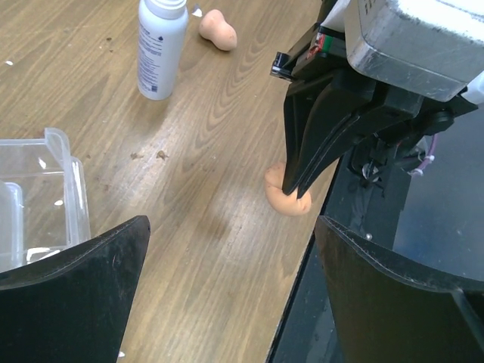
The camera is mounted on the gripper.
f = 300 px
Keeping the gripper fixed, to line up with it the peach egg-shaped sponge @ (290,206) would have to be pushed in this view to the left.
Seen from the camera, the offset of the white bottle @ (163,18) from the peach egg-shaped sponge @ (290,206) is 10.6 centimetres to the left, 15.9 centimetres up and 0.7 centimetres forward.
